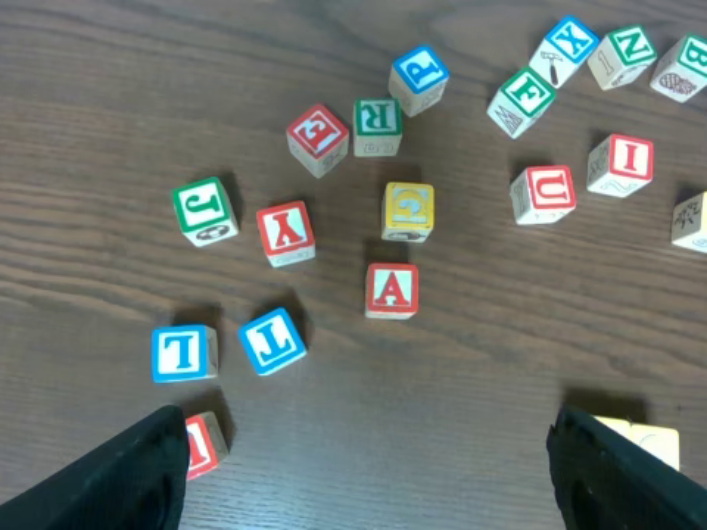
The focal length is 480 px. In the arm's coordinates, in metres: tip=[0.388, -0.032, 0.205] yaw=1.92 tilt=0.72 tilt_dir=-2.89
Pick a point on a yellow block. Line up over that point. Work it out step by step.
Yellow block: at (410, 198)
Going straight down, the gripper lands at: (333, 404)
Offset right in the picture ≈ 0.044 m
Offset up in the picture ≈ 0.127 m
Picture right, in the arm's axes = (cos(yaw), sin(yaw)) = (cos(1.92), sin(1.92)) = (-0.342, 0.940)
Picture up, in the arm's axes = (-sin(yaw), cos(yaw)) = (-0.940, -0.342)
Move = offset right · picture right + offset up · picture up = 0.044 · (-0.342, 0.940) + 0.127 · (-0.940, -0.342) = (-0.134, -0.002) m
Target = tip + move = (0.388, -0.032) + (-0.134, -0.002) = (0.254, -0.034) m
Length of the move = √((-0.134)² + (-0.002)²) = 0.134 m
Lined up already (within 0.02 m)? 0.134 ≥ 0.02, so no
